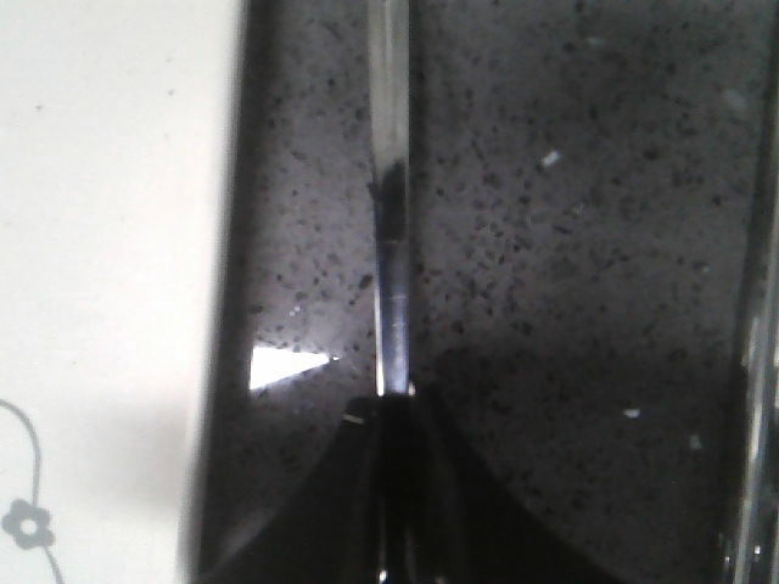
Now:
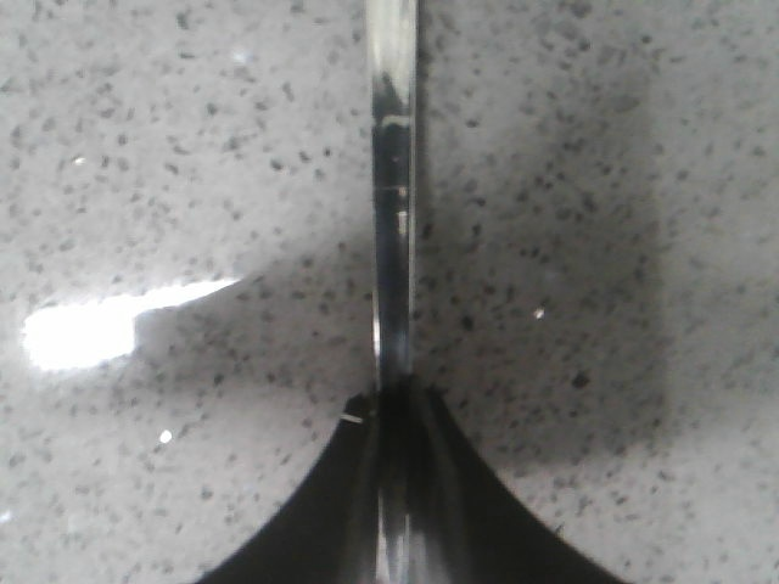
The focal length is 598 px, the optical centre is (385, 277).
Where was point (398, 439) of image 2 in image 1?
moved
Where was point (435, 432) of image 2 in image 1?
on the gripper
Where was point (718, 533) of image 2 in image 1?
out of view
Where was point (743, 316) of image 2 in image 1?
out of view
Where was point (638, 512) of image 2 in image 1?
out of view
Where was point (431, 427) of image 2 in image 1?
on the gripper
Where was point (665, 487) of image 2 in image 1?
out of view
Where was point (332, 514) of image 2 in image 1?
on the gripper
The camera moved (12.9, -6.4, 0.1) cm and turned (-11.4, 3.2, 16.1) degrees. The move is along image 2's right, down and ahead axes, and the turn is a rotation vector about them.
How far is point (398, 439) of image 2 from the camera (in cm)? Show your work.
Match in image 1: it moved, so can't triangulate
Estimated depth ≈ 12.4 cm
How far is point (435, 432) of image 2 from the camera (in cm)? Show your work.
Match in image 1: it moves with the camera, so can't triangulate
Estimated depth ≈ 9.5 cm
